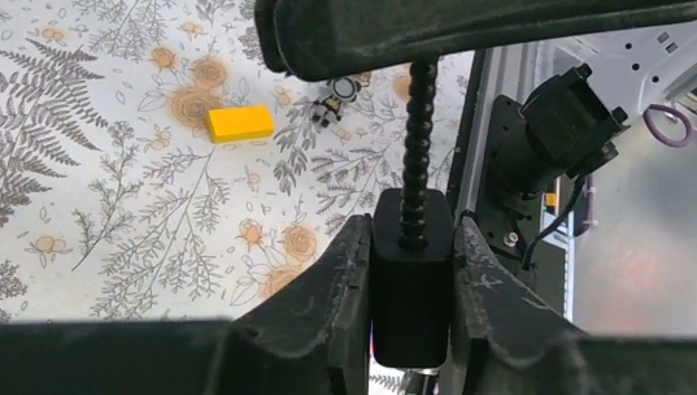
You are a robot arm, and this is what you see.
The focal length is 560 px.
Quick one: depth of point [1, 265]? -> around 14.9 inches
What's the range from the camera to point [382, 237]? -> around 5.0 inches
How far off is point [410, 261] from whoever took this picture? -> around 4.7 inches
Find the real distance, not the image one, between point [631, 138] and point [382, 237]. -> around 26.7 inches
Which has the larger depth value, point [631, 138] or point [548, 34]? -> point [631, 138]
Find the depth of point [506, 156]. -> around 21.4 inches
How far is point [207, 17] from where the picture was taken? -> around 20.8 inches
